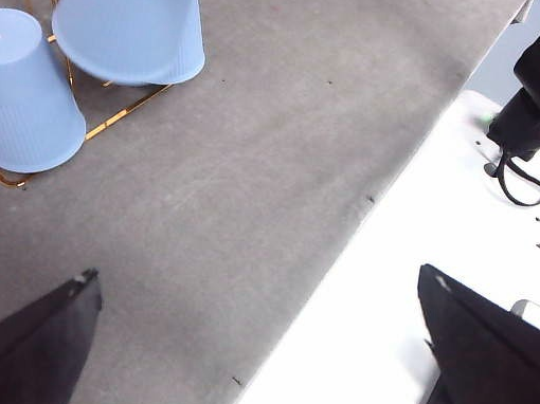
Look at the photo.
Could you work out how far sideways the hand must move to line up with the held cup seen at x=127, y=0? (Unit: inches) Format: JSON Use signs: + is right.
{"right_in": -3.8}
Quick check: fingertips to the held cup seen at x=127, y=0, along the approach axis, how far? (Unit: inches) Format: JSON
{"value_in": 10.1}
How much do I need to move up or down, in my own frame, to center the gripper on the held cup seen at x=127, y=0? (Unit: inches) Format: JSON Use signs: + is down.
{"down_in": -2.4}
